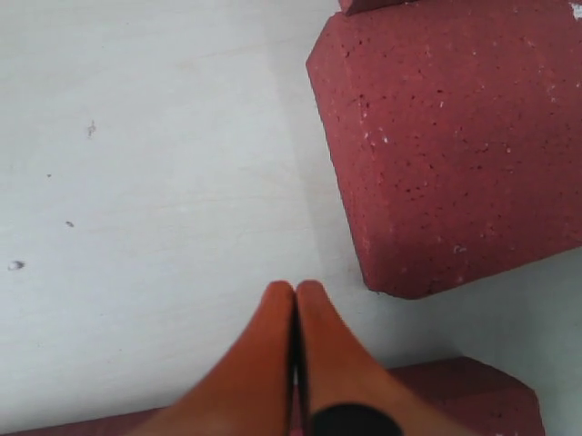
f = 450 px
Input: Question for the scene: gripper goes 20 cm ahead in its facing direction — is the propped dark-red paver at <449, 99> still beyond it? Answer yes or no.
Output: no
Input: In the gripper frame, how far must I translate up or down so I'm aligned with the propped dark-red paver at <449, 99>? Reply in plain English.
Output: A correction of 5 cm up.
Input: The propped dark-red paver at <449, 99> sideways from the fingers: how far? Reply in plain English.
Output: My estimate is 6 cm right.
